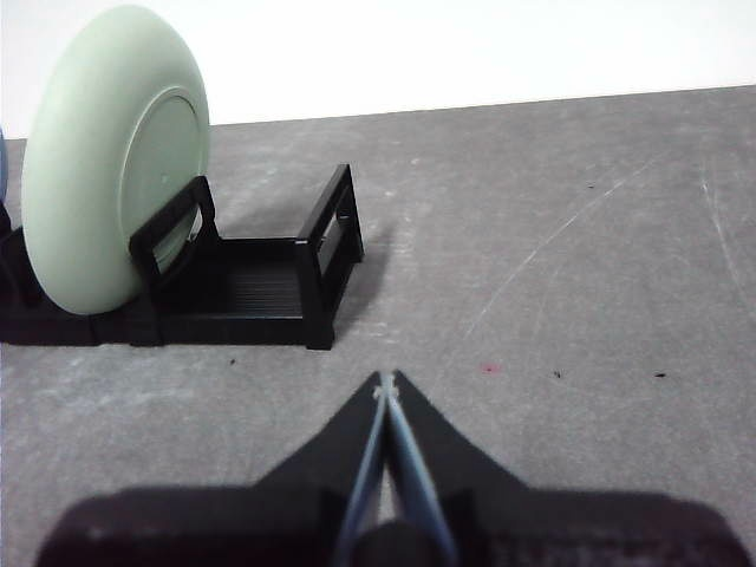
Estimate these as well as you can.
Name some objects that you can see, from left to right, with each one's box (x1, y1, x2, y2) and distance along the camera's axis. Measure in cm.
- black dish rack: [0, 164, 364, 350], 40.3 cm
- light green plate: [21, 6, 209, 314], 28.7 cm

